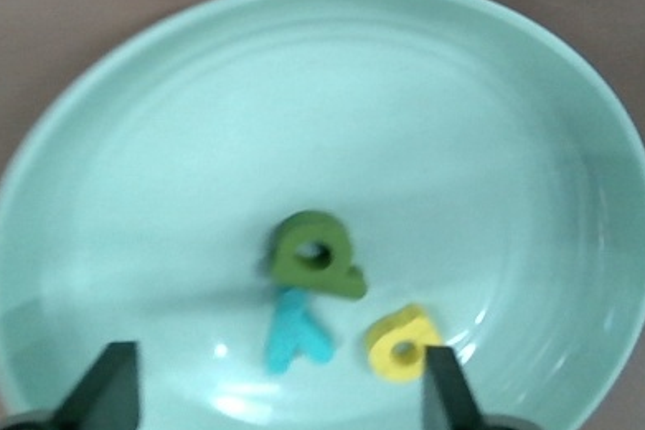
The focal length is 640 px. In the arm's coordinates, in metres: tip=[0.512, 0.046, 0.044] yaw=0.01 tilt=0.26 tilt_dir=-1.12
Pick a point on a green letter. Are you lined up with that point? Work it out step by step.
Green letter: at (315, 254)
Spot straight below the gripper: (277, 286)
Gap right in the image ~ 0.013 m
Gap up in the image ~ 0.008 m
Image right, in the arm's axes = (cos(yaw), sin(yaw)) = (cos(0.01), sin(0.01)) = (1.000, 0.010)
Image up, in the arm's axes = (-sin(yaw), cos(yaw)) = (-0.010, 1.000)
Move = gap right * image right + gap up * image up = 0.013 * (1.000, 0.010) + 0.008 * (-0.010, 1.000) = (0.013, 0.008) m
Target = tip + move = (0.512, 0.046) + (0.013, 0.008) = (0.525, 0.054) m
Distance to move = sqrt(0.013**2 + 0.008**2) = 0.015 m
Lined up (within 0.02 m)? 0.015 < 0.02, so yes
